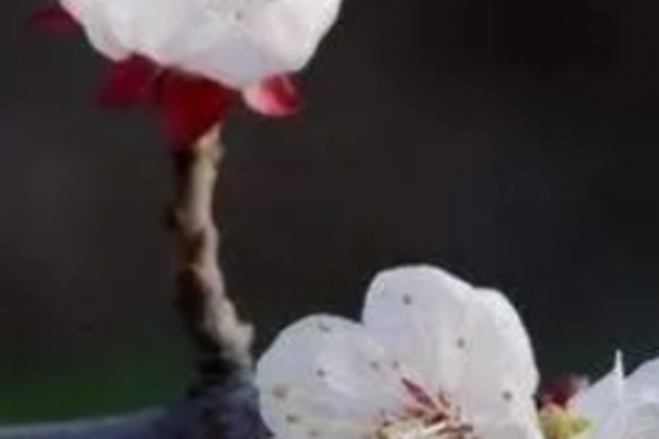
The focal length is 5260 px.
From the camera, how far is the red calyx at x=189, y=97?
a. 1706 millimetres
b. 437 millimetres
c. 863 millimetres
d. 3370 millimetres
b
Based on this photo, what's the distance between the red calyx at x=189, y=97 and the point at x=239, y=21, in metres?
0.009 metres.
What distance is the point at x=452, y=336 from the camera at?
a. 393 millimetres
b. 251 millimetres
a
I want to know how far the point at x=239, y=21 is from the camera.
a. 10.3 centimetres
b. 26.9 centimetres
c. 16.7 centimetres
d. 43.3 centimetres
d
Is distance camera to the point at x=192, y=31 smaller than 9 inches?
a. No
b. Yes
a
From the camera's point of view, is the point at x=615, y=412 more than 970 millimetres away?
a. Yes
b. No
b
